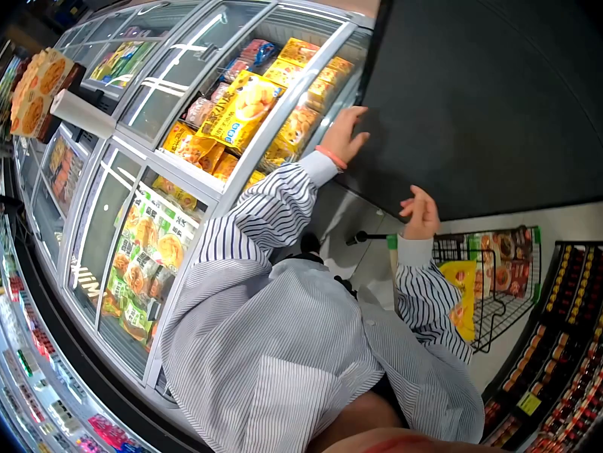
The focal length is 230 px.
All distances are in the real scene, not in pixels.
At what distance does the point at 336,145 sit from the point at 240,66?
3.113ft

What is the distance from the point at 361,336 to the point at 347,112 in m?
0.36

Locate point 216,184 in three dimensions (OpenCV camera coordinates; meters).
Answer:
(-0.225, -0.111, 0.583)

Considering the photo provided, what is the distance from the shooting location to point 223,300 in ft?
0.76

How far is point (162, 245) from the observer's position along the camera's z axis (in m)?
0.76

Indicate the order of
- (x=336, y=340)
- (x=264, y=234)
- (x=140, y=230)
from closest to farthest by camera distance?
(x=336, y=340) < (x=264, y=234) < (x=140, y=230)

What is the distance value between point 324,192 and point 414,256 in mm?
1113

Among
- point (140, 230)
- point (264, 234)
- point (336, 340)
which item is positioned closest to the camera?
point (336, 340)

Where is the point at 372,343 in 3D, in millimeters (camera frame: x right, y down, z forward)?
(81, 134, 233)

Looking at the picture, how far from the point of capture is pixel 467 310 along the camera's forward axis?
1.864 ft

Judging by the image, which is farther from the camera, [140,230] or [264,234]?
[140,230]

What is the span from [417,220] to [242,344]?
0.32 metres

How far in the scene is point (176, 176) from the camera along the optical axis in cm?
58.8

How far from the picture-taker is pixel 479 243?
89.1cm

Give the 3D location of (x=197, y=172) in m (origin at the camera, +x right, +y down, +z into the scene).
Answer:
(-0.290, -0.149, 0.587)

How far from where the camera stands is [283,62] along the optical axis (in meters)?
0.88

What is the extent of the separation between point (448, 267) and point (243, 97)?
0.99 meters

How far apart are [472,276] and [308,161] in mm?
610

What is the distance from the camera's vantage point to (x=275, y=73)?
87.6 centimetres

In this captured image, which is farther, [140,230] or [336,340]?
[140,230]

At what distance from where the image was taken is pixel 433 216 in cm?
34.8

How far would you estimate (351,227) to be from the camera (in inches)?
54.80
